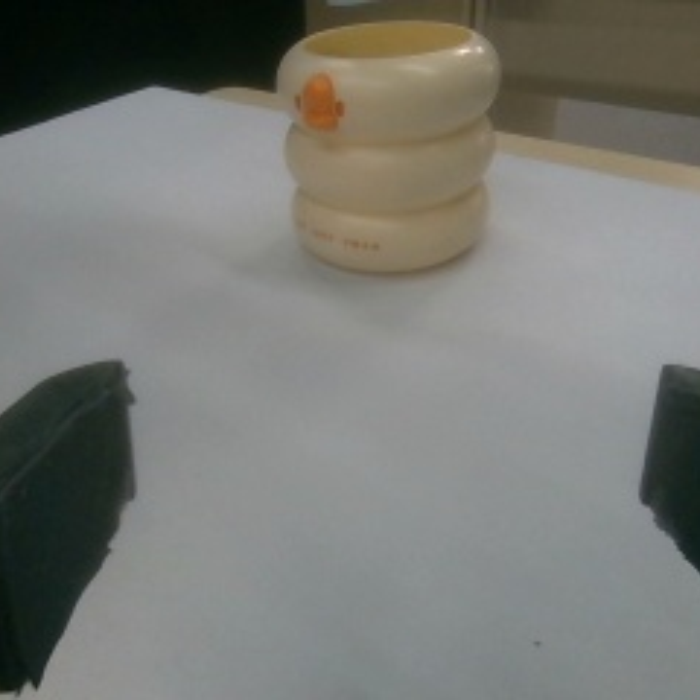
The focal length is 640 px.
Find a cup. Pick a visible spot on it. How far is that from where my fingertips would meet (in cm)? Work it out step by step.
Where the fingertips would meet: at (378, 386), depth ≈ 11.2 cm
Cup: at (389, 144), depth ≈ 27.2 cm
Forward = object depth - fingertip depth = 27.2 - 11.2 = 16.0 cm
Right of the fingertips ≈ 1.7 cm
Down from the fingertips ≈ -9.5 cm
Total distance = √(forward² + right² + down²) = √(16.0² + 1.7² + (-9.5)²) = 18.7 cm
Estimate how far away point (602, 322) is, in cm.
27.4
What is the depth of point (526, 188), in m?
0.384
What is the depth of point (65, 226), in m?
0.381
